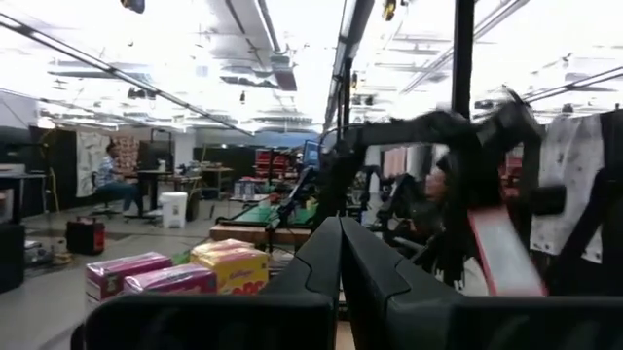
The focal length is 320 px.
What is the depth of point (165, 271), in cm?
29.8
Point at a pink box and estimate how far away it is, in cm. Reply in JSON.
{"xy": [189, 278], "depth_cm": 29.3}
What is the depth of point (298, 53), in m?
4.265
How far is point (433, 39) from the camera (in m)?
4.018
